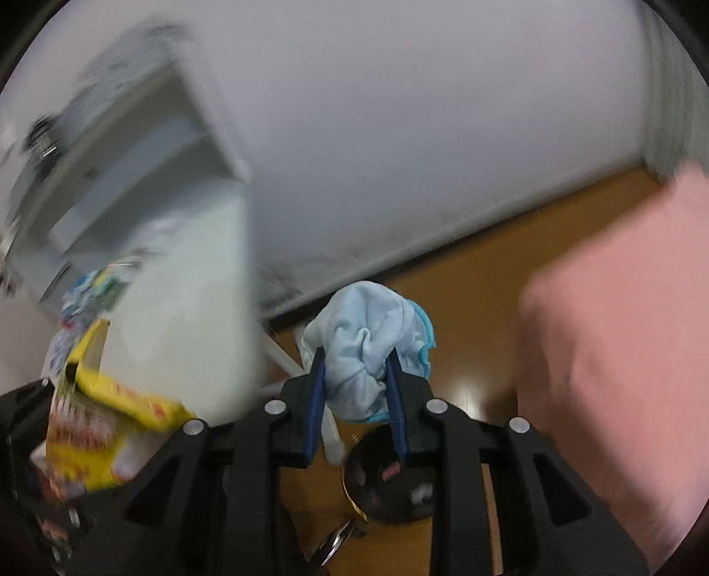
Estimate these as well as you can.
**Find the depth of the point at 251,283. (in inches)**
10

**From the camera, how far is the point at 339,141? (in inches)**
24

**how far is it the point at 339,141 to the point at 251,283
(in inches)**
21

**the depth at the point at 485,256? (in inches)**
39

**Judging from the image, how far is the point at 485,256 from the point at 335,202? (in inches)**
25

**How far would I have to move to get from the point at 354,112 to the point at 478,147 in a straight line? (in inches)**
18

